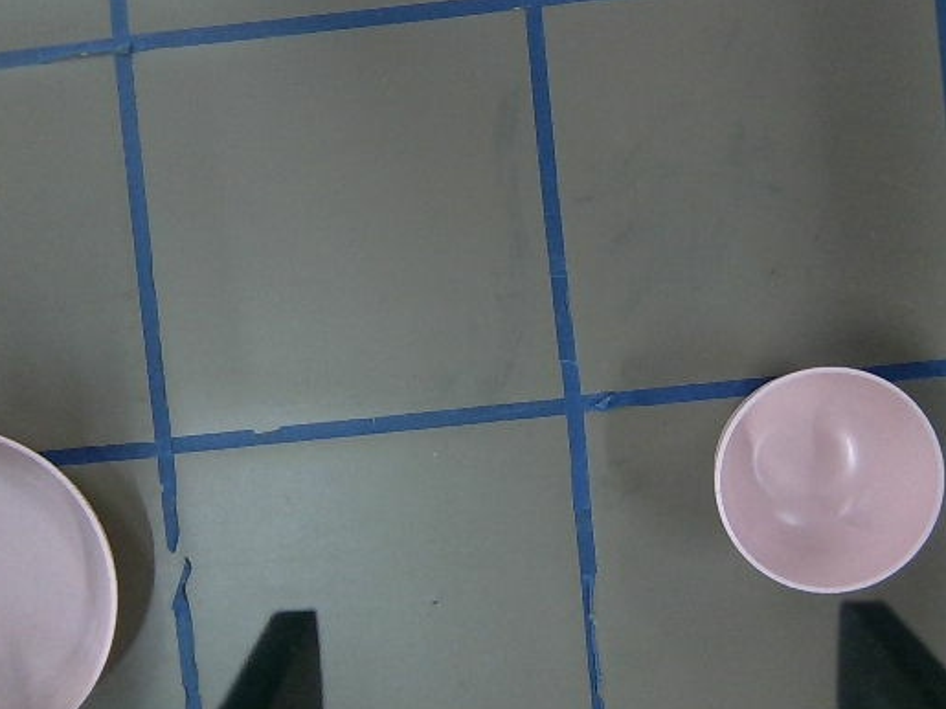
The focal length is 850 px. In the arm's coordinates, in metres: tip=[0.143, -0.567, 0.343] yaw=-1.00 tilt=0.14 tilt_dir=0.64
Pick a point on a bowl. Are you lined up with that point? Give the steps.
Bowl: pixel (827, 478)
Where the gripper would land: (544, 436)
Gap right in the image ≈ 0.163 m
Gap up in the image ≈ -0.027 m
Image right, in the arm's axes = (cos(yaw), sin(yaw)) = (cos(-1.00), sin(-1.00)) = (0.540, -0.841)
Image up, in the arm's axes = (-sin(yaw), cos(yaw)) = (0.841, 0.540)
Move = gap right × image right + gap up × image up = 0.163 × (0.540, -0.841) + (-0.027) × (0.841, 0.540) = (0.065, -0.152) m
Goal = tip + move = (0.143, -0.567) + (0.065, -0.152) = (0.208, -0.719) m
Distance to move = √(0.065² + (-0.152)²) = 0.165 m
Lined up (within 0.02 m)? 0.165 ≥ 0.02, so no
